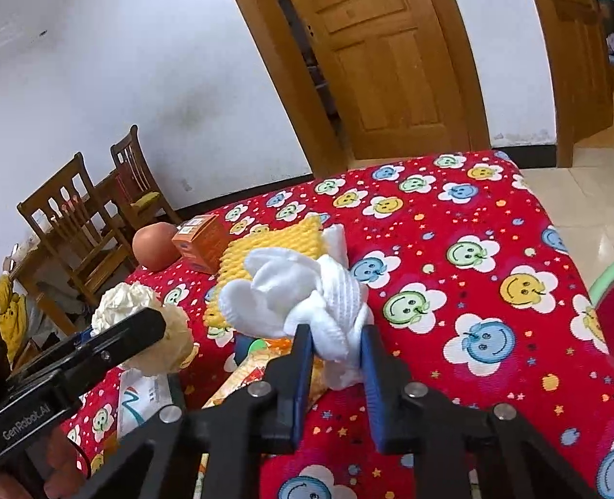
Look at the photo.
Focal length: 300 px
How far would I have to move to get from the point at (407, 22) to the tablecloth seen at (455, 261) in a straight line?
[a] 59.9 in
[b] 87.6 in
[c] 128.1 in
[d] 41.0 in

a

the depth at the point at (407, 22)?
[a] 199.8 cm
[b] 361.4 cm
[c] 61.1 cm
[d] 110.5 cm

d

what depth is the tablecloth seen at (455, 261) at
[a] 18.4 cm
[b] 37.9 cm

a

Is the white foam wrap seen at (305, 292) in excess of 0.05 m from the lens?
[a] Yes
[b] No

a

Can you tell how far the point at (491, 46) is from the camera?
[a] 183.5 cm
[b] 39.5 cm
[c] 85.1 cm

c

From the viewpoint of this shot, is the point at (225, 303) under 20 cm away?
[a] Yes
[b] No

a

